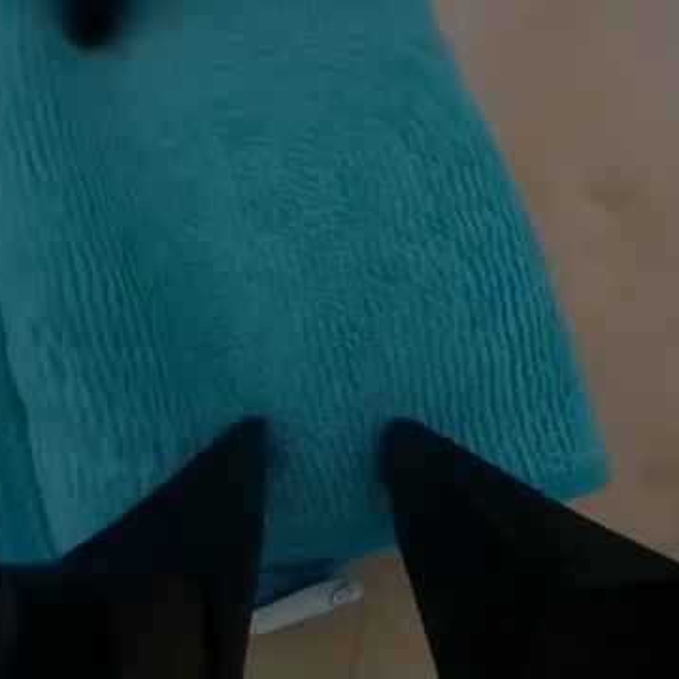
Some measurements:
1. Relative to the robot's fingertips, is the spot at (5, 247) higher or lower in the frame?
higher
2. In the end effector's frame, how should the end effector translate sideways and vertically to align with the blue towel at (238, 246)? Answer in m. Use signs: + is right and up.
[-0.018, 0.034]
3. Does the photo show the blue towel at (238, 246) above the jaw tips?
yes
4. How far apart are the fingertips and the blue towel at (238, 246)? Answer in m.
0.041
